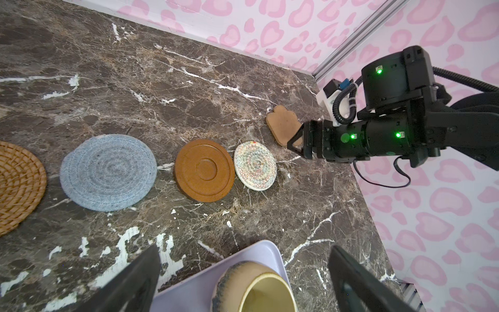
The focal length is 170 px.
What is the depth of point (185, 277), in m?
0.247
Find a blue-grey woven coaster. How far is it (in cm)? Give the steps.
Location: (110, 169)
Opposite edges: (108, 134), (108, 211)
Span in pixels = 211 - 134 = 77 px
Real span: about 10.3 cm
Distance from the camera = focal length * real span / span in pixels = 170 * 10.3 / 77 = 22.7 cm
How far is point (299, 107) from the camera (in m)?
0.548
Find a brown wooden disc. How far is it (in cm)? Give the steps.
Location: (205, 173)
Opposite edges: (204, 139), (204, 201)
Span in pixels = 201 - 139 = 62 px
Real span: about 10.7 cm
Distance from the camera = focal length * real span / span in pixels = 170 * 10.7 / 62 = 29.3 cm
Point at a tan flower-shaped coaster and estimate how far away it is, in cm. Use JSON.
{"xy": [283, 122], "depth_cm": 47.6}
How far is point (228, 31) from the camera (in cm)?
47.0
